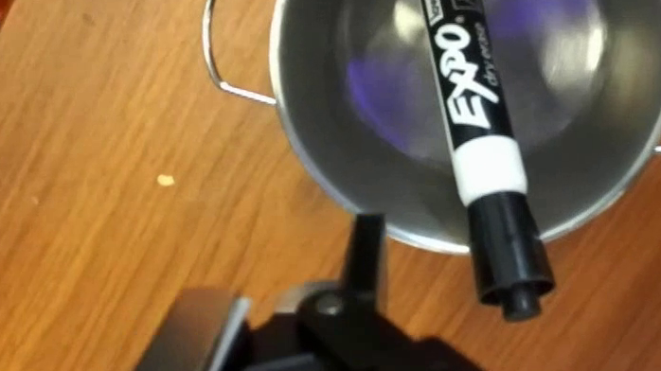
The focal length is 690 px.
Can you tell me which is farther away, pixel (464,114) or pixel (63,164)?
pixel (63,164)
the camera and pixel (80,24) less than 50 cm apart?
yes
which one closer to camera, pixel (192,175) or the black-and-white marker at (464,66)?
black-and-white marker at (464,66)
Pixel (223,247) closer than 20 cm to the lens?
no
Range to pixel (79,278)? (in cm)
27.3
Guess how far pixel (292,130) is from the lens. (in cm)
17.5
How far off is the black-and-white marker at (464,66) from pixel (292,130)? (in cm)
4.5
